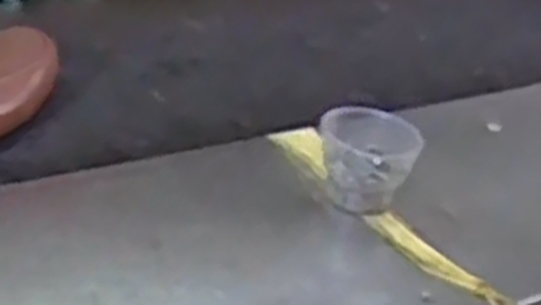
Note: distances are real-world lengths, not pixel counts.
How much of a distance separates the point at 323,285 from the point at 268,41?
434 mm

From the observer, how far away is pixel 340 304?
589 millimetres

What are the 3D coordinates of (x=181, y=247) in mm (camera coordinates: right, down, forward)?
(-52, 56, 612)

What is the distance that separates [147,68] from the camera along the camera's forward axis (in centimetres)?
89.6

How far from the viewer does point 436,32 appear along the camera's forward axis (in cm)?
107.2

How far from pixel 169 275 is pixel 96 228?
0.189ft

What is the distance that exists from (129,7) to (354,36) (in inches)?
8.85

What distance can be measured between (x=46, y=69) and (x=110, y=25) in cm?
16.6

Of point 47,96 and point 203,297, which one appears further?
point 47,96

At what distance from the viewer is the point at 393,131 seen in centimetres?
67.5

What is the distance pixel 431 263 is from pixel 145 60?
0.377 m

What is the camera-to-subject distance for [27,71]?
78.2 centimetres

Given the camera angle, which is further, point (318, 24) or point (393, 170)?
point (318, 24)

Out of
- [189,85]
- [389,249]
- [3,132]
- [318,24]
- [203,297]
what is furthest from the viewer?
[318,24]

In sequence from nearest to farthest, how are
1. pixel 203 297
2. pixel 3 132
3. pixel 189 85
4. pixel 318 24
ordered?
pixel 203 297 < pixel 3 132 < pixel 189 85 < pixel 318 24

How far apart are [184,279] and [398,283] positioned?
0.126 m

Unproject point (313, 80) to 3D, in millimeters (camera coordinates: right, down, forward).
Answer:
(40, -66, 959)

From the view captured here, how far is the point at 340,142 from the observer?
0.666 metres

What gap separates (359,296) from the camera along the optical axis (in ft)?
1.957

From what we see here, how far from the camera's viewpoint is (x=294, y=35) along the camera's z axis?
1011mm

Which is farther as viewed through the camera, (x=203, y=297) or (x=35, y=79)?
(x=35, y=79)

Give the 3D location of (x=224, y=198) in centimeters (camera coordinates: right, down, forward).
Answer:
(-2.9, 2.9, 66.3)

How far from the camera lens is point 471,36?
3.510 ft
